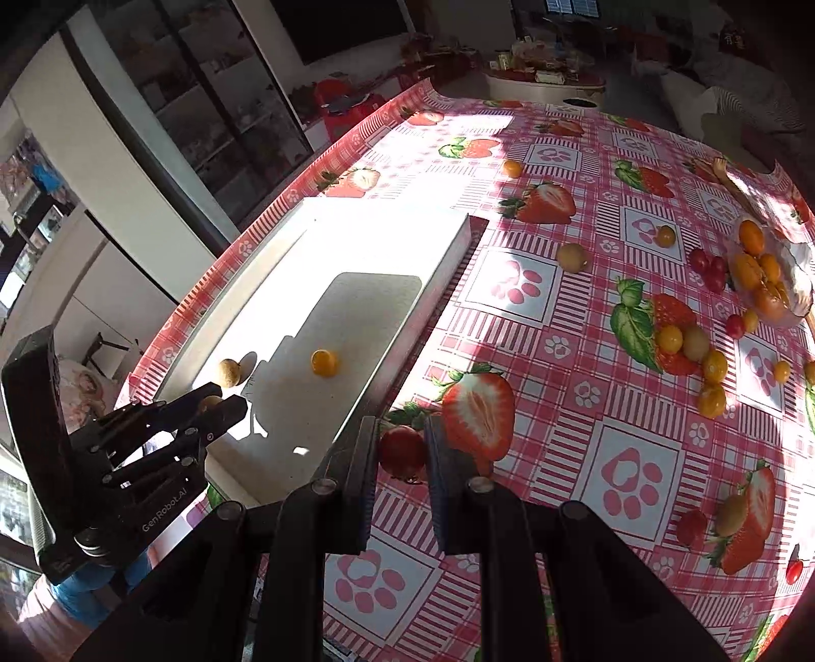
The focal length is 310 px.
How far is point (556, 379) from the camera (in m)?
0.189
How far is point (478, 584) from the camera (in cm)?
13.9
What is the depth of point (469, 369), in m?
0.211
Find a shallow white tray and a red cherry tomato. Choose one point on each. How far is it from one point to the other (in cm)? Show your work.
Shallow white tray: at (352, 279), depth ≈ 28.3 cm
Red cherry tomato: at (403, 451), depth ≈ 11.6 cm
Gap across the image ≈ 11.2 cm
Depth gap = 28.3 - 11.6 = 16.7 cm
Total distance = sqrt(gap across the image^2 + depth gap^2) = sqrt(11.2^2 + 16.7^2) = 20.1 cm
